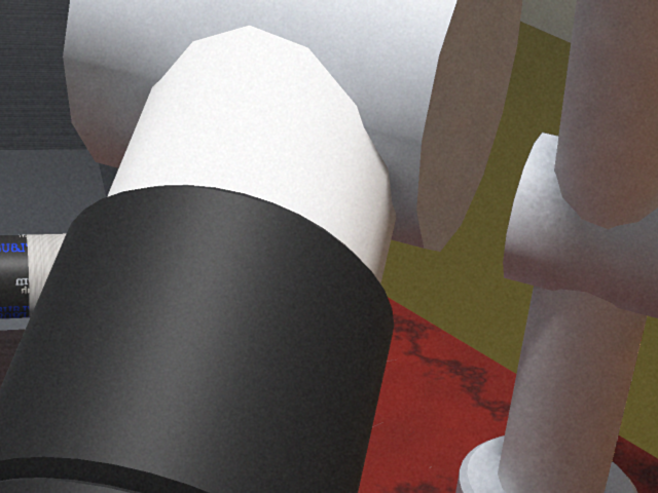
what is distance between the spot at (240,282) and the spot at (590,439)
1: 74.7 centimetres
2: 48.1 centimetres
2
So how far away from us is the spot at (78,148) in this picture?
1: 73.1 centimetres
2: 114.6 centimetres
2
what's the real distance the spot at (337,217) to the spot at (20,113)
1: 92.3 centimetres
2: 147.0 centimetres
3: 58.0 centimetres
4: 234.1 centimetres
1
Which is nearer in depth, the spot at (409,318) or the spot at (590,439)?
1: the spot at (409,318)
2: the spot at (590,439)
2
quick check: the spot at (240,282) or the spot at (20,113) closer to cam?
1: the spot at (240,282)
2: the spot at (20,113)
1
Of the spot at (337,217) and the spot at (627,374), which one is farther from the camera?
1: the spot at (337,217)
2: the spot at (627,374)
2
